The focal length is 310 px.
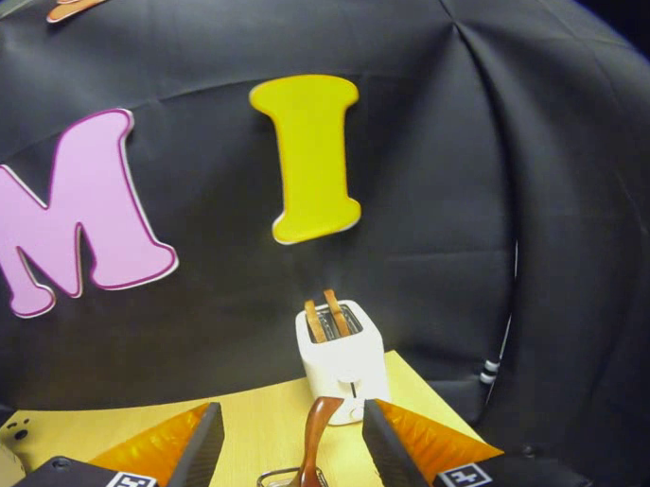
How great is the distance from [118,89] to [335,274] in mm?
525

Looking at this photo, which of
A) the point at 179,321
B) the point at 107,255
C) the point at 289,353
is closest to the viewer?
the point at 107,255

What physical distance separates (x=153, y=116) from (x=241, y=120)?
13.3 cm

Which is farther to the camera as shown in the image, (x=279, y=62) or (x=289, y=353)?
(x=289, y=353)

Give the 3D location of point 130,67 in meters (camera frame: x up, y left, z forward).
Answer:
(0.330, 0.281, 0.325)

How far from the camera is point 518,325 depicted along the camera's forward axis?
0.54 metres

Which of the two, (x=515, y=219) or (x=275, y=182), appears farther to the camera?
(x=515, y=219)

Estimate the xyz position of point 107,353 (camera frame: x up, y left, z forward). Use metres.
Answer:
(-0.233, 0.416, 0.439)

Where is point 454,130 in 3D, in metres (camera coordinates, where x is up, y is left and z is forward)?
(0.237, -0.241, 0.484)

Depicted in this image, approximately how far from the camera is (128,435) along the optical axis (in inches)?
16.07

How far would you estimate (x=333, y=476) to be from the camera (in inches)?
12.13

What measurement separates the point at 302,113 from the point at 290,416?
0.59m

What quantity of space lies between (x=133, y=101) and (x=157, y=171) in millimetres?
139

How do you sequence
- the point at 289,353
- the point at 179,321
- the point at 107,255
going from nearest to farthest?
the point at 107,255, the point at 179,321, the point at 289,353

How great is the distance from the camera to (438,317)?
0.59 m

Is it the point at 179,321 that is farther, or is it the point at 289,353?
the point at 289,353

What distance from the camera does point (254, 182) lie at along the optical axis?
1.458 feet

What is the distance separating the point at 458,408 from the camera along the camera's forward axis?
592 millimetres

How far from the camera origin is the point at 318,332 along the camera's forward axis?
1.489ft

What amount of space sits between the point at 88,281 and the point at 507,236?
0.79 m

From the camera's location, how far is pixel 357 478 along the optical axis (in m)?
0.30

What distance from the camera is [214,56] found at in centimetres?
36.1

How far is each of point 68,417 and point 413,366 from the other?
897mm
